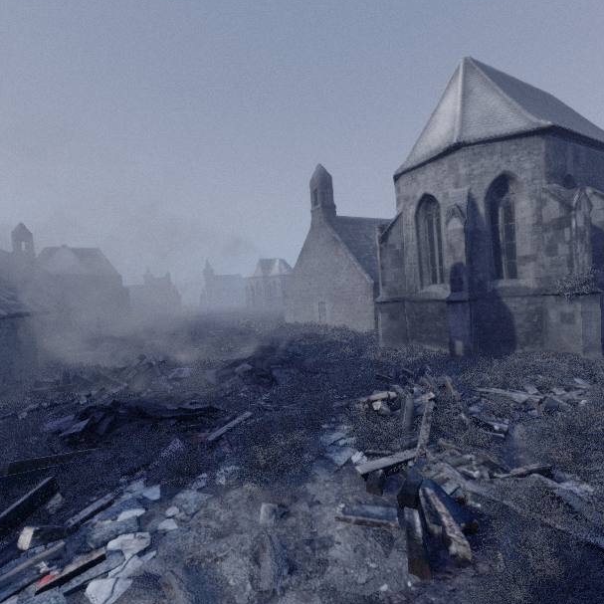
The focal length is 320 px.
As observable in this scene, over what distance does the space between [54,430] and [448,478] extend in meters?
7.54

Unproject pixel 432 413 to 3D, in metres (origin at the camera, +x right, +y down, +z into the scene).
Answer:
(2.44, 2.09, 5.92)

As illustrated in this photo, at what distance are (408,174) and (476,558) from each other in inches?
496

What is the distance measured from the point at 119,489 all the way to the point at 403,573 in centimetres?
416

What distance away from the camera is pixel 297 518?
398 centimetres

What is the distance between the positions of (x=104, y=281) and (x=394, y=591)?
182ft

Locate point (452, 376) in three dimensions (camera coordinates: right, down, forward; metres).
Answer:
(4.45, 2.22, 9.39)

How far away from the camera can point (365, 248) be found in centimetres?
2387

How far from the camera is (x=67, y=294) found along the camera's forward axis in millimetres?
32279

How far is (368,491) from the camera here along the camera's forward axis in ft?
14.5

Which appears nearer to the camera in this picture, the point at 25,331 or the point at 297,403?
the point at 297,403

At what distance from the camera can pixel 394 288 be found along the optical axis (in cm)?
1344

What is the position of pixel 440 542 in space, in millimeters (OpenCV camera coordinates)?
(1561, 2717, 3561)

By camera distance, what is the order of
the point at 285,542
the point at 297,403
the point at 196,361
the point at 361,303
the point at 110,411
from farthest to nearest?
1. the point at 361,303
2. the point at 196,361
3. the point at 297,403
4. the point at 110,411
5. the point at 285,542

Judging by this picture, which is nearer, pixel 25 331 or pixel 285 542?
pixel 285 542

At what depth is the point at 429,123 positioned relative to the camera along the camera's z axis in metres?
13.3

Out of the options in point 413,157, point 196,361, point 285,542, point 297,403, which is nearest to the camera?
point 285,542

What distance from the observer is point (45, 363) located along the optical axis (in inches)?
688

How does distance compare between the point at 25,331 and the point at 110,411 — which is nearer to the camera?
the point at 110,411

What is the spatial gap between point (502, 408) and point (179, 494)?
633cm

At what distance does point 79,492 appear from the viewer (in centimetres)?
454

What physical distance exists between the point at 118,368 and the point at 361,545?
451 inches

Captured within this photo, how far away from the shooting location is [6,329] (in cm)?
1277
